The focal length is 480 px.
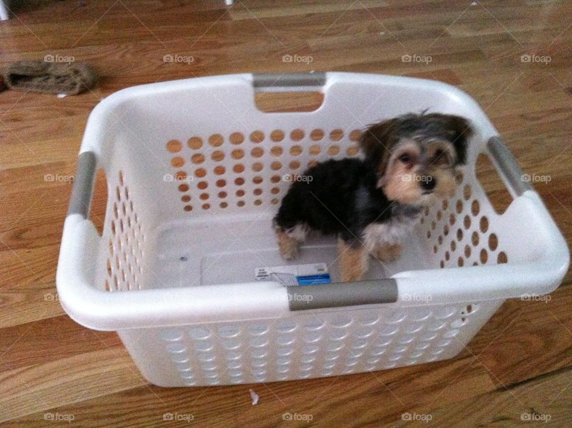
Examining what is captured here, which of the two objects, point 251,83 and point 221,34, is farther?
point 221,34

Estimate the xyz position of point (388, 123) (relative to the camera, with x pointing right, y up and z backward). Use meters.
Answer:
(0.21, 0.19, -0.98)

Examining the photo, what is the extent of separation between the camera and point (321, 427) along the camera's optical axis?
100cm

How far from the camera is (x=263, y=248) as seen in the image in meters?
1.31

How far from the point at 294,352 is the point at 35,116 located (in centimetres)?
125

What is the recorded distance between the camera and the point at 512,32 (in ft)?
6.91

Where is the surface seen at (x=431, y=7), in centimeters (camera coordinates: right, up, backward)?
(68, 97, -223)

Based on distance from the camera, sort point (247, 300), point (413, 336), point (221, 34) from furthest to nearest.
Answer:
1. point (221, 34)
2. point (413, 336)
3. point (247, 300)

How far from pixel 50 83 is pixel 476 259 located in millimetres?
1498

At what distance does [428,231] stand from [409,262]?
0.35 ft

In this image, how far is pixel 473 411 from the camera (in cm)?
103

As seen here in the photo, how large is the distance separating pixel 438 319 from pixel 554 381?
1.38 feet

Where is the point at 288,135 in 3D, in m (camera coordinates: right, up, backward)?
(0.01, 0.19, -1.18)

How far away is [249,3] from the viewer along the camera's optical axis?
7.11 feet

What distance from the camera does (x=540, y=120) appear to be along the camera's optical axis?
171 cm

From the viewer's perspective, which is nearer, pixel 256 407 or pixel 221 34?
pixel 256 407

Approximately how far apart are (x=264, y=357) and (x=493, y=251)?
517 millimetres

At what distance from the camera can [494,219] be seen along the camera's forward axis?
38.7 inches

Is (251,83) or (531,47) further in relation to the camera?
(531,47)

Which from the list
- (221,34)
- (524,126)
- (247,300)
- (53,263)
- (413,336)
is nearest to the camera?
(247,300)

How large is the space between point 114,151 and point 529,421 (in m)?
1.05

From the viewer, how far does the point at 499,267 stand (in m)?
0.74

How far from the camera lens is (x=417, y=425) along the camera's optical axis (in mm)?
1008
